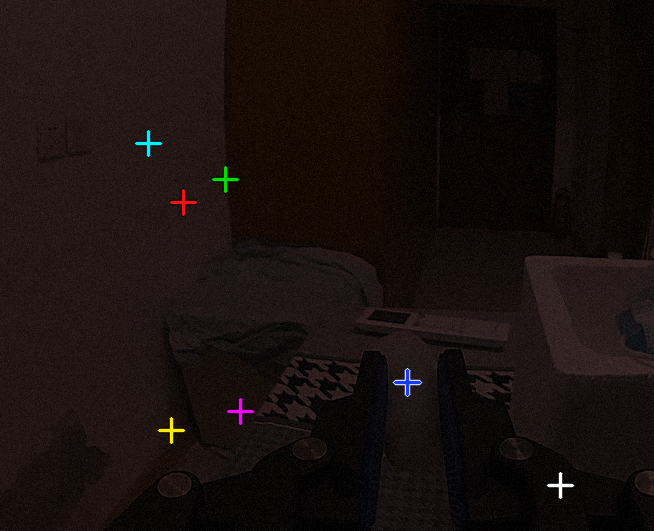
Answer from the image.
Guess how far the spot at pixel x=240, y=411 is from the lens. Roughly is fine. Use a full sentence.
Measured from the camera, the spot at pixel x=240, y=411 is 127 cm away.
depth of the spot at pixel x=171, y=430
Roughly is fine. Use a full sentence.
The spot at pixel x=171, y=430 appears at a camera distance of 132 cm.
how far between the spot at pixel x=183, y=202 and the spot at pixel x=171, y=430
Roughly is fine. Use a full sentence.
The Euclidean distance from the spot at pixel x=183, y=202 to the spot at pixel x=171, y=430 measures 73 cm.
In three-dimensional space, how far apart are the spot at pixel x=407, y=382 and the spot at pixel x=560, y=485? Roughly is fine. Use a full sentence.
In the real scene, the spot at pixel x=407, y=382 and the spot at pixel x=560, y=485 are separated by 6 cm, point to point.
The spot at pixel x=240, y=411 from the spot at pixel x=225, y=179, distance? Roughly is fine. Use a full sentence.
distance from the spot at pixel x=240, y=411 to the spot at pixel x=225, y=179 is roughly 82 cm
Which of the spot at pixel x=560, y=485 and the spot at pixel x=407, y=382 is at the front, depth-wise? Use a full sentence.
Depth-wise, of the spot at pixel x=560, y=485 and the spot at pixel x=407, y=382, the nearer is the spot at pixel x=560, y=485.
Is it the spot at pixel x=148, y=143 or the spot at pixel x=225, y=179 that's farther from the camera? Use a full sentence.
Of the spot at pixel x=148, y=143 and the spot at pixel x=225, y=179, the more remote from the camera is the spot at pixel x=225, y=179.
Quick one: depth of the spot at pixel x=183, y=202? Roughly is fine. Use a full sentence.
The distance from the camera to the spot at pixel x=183, y=202 is 137 cm.
